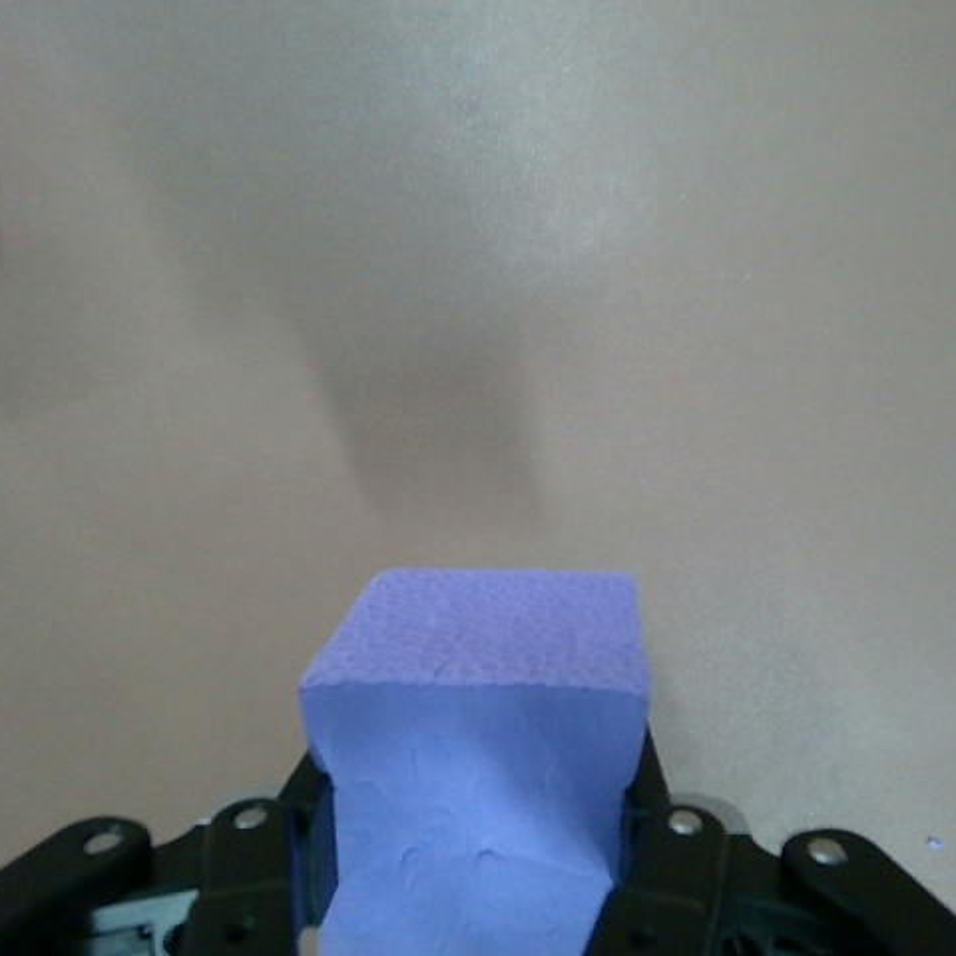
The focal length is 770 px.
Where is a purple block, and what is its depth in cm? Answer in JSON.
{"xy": [475, 702], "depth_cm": 12.2}
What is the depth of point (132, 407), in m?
0.299
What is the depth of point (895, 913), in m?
0.094
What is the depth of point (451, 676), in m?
0.124
